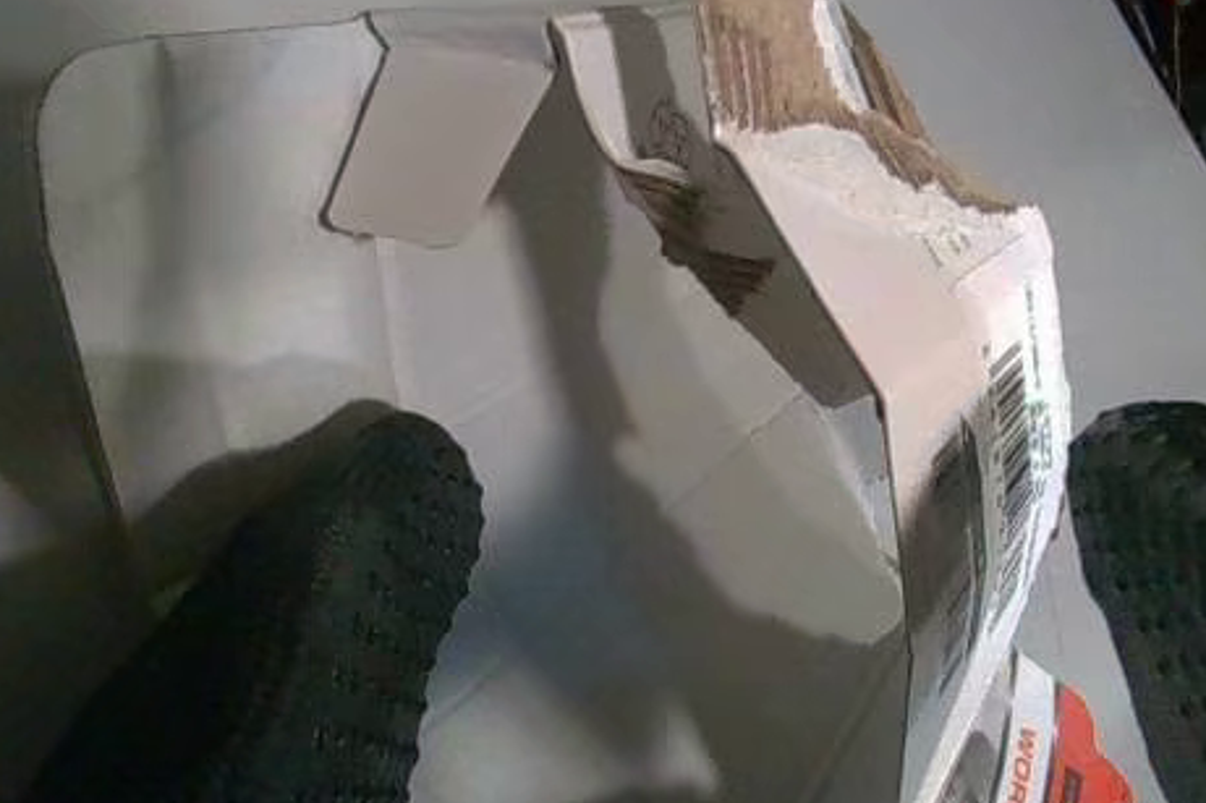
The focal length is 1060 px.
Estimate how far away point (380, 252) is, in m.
0.107
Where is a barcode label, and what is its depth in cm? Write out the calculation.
Pixel: (1013, 440)
Edge pixels: (1011, 600), (1014, 346)
Apparent size = √((1014 − 1011)² + (600 − 346)²) = 254 px
Actual size ≈ 2.8 cm
Distance from the camera = focal length × actual size ÷ apparent size = 1060 × 2.8 ÷ 254 = 11.7 cm
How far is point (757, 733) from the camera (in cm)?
12.6
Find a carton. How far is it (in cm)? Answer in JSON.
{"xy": [558, 231], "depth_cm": 13.1}
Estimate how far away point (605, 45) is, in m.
0.099
